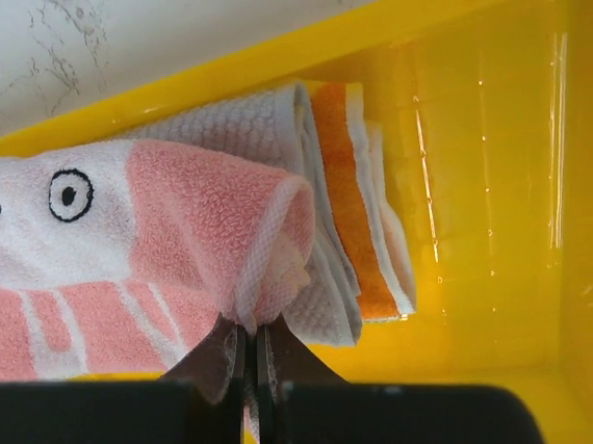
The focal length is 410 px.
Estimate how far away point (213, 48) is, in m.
0.19
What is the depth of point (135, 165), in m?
0.14
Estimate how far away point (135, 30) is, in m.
0.20
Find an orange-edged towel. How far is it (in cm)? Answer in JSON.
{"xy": [351, 147], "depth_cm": 16.4}
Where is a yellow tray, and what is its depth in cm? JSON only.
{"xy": [471, 81], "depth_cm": 17.8}
